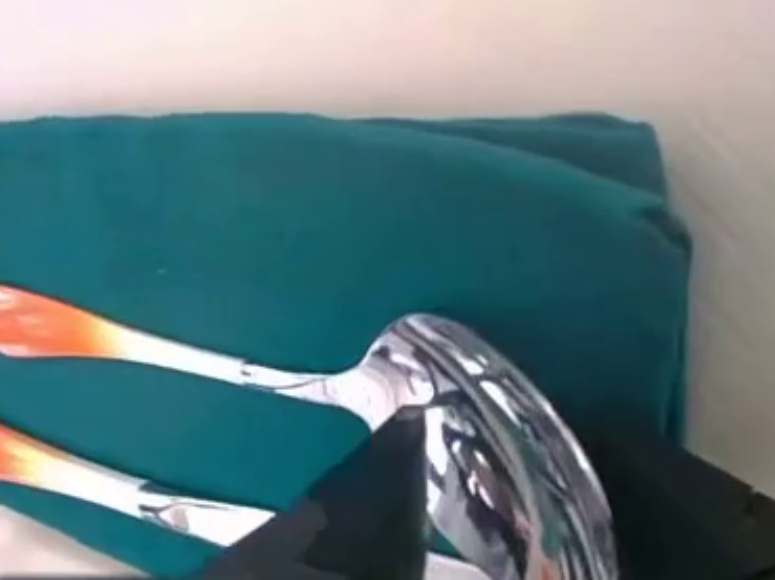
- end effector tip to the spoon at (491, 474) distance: 0.4 inches
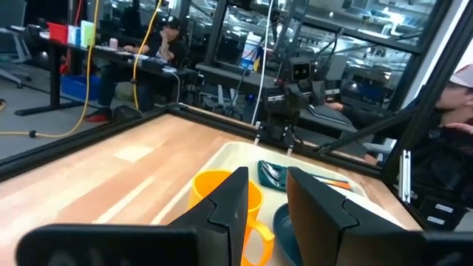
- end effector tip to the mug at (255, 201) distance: 7.6 inches
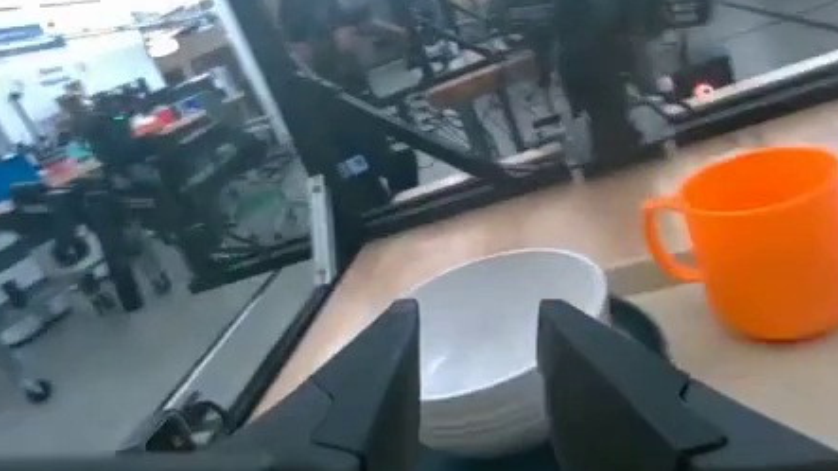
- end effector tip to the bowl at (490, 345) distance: 11.7 inches
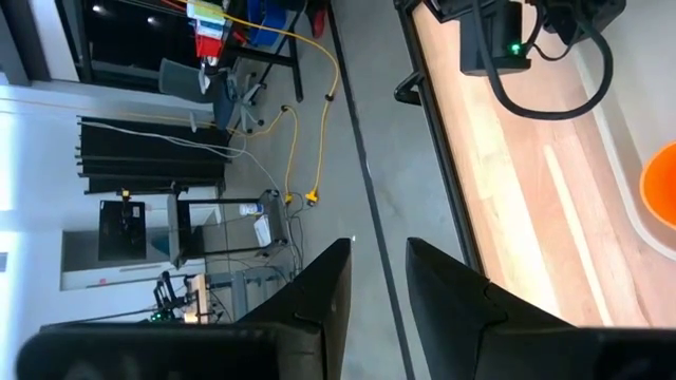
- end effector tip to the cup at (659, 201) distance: 13.6 inches
